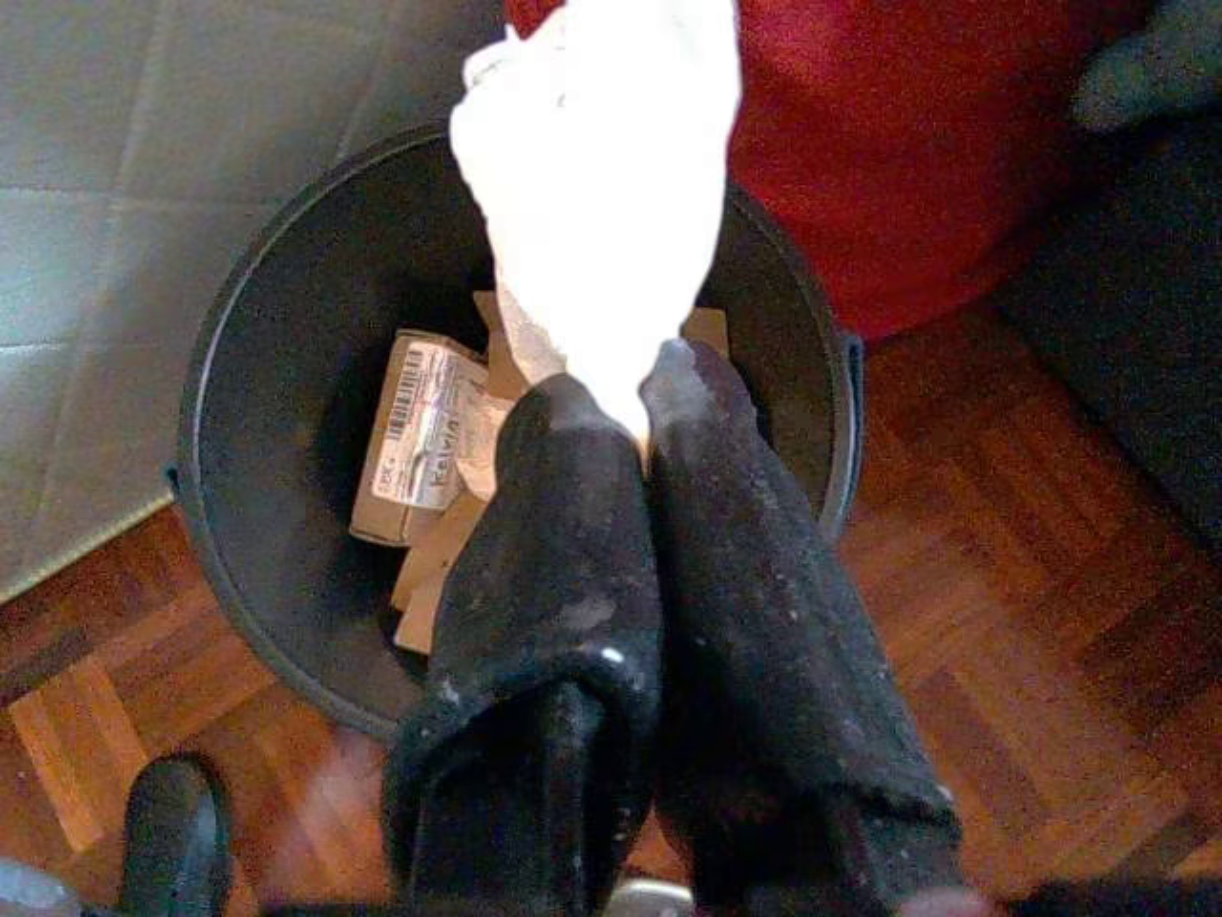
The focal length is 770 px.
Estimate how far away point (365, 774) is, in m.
0.562
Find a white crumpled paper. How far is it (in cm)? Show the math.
Position in the image: (596, 182)
Edges: (471, 190), (718, 228)
Size in pixels = √((718 − 471)² + (228 − 190)²) = 250 px
Actual size ≈ 3.1 cm
Distance = focal length × actual size ÷ size in pixels = 770 × 3.1 ÷ 250 = 9.5 cm
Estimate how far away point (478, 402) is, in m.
0.475
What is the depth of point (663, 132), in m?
0.092
